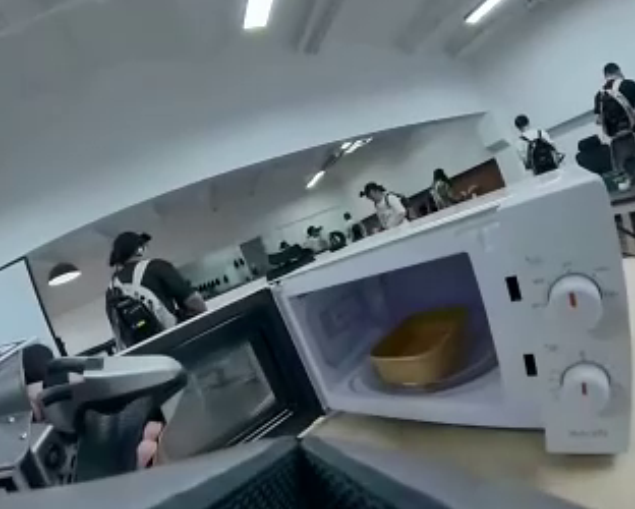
- Which is more close to camera, the microwave at (471, 322) or pixel (330, 96)?
- the microwave at (471, 322)
- depth of pixel (210, 404)
- 0.38 m
- What is the distance between the microwave at (471, 322) and pixel (330, 96), measured point to point?
- 3.60 m
- Checking: how far is pixel (310, 13) from my camera right now?
- 2.83 m
